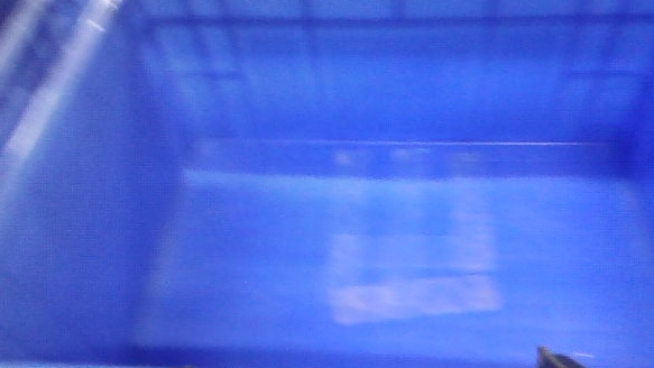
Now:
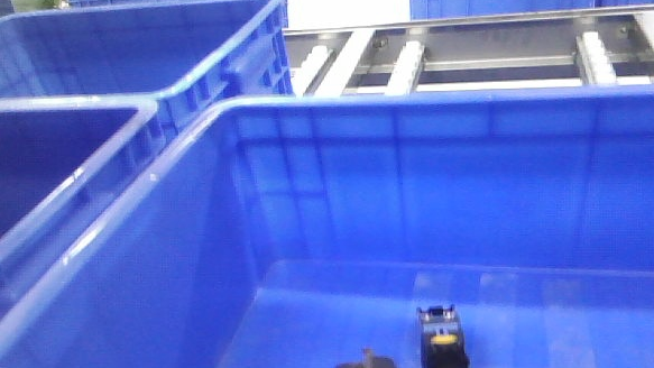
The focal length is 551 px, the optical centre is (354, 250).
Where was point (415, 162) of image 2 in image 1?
[329, 43]
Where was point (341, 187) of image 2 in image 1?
[258, 69]
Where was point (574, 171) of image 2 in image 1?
[476, 52]
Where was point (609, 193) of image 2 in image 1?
[506, 72]
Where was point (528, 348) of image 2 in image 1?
[433, 216]
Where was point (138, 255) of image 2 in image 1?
[64, 155]
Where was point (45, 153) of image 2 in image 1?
out of view
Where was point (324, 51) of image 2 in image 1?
out of view
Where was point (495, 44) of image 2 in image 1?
out of view
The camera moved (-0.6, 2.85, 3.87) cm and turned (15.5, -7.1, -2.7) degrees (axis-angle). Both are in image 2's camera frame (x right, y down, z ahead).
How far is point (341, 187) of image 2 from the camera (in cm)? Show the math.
Match in image 1: (258, 69)
Lens distortion: small
Without the rotation = (258, 69) rotated by (-15.5, 7.1, 2.7) degrees = (335, 223)
Parallax in y = 223 − 187 = 36 px
Pixels from centre = 223 − 250 = -27 px
Depth = (focal length × move down − pixels from centre × move ahead) ÷ parallax = (551 × 2.85 − (-27) × 3.87) ÷ 36 = (1570.35 − (-104.49)) ÷ 36 = 1674.84 ÷ 36 = 46.5 cm
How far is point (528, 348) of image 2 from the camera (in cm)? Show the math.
Match in image 1: (433, 216)
Lens distortion: small
Without the rotation = (433, 216) rotated by (-15.5, 7.1, 2.7) degrees = (505, 374)
Parallax in y = 374 − 348 = 26 px
Pixels from centre = 374 − 250 = 124 px
Depth = (focal length × move down − pixels from centre × move ahead) ÷ parallax = (551 × 2.85 − 124 × 3.87) ÷ 26 = (1570.35 − 479.88) ÷ 26 = 1090.47 ÷ 26 = 41.9 cm
